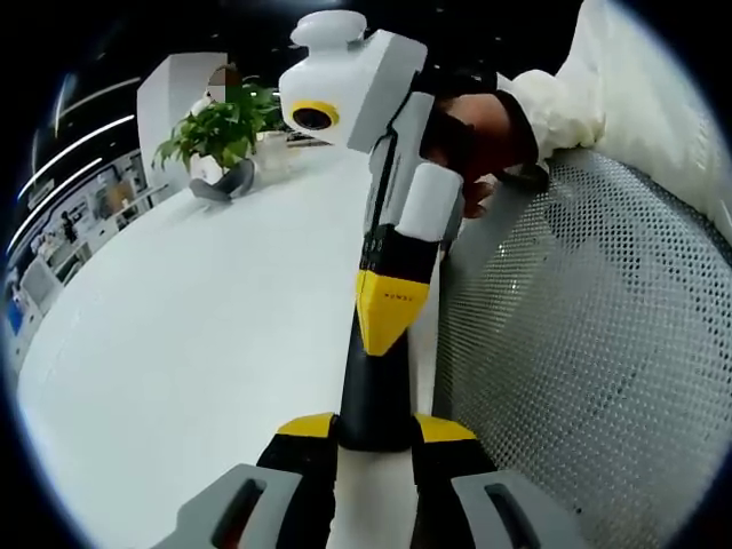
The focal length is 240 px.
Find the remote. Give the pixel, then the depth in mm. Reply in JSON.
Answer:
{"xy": [372, 389], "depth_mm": 113}

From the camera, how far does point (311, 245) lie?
27.4 centimetres

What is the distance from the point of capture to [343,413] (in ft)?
0.355

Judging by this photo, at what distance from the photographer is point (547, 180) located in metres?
0.122

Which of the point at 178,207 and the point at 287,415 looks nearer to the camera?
the point at 287,415

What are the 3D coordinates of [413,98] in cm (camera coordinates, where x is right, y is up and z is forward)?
(1.6, 8.8, 8.1)

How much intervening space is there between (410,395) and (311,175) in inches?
23.91

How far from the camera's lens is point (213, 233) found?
1.056ft

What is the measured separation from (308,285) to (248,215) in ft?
0.849

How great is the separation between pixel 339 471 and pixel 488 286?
0.503 ft

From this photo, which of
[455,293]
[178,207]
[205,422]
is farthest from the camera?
[178,207]

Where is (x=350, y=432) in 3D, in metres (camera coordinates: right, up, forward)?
(-0.013, -0.064, 0.098)

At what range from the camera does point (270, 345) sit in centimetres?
16.4

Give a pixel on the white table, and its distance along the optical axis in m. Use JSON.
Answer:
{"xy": [195, 343], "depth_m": 0.161}

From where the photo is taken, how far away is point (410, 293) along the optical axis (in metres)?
0.107

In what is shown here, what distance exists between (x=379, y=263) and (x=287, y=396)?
0.101 m

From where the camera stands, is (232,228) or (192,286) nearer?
(192,286)

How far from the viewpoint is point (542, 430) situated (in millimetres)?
82

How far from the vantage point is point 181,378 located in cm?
13.4
